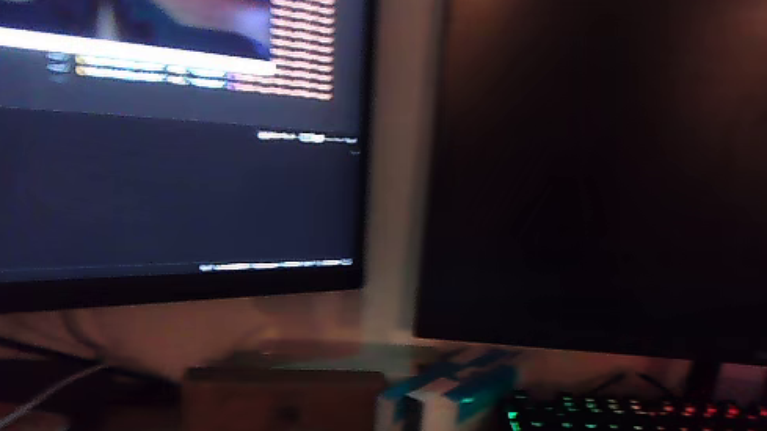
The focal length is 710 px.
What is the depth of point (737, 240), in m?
0.491
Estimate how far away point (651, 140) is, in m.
0.461
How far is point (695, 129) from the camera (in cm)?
46.0
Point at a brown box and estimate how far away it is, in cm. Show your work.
Pixel: (234, 406)
Opposite edges: (182, 407), (373, 408)
Size in the image = sqrt((373 - 182)**2 + (408 - 407)**2) = 191 px
True size ~ 13.7 cm
Depth = focal length * true size / size in the image = 710 * 13.7 / 191 = 50.9 cm
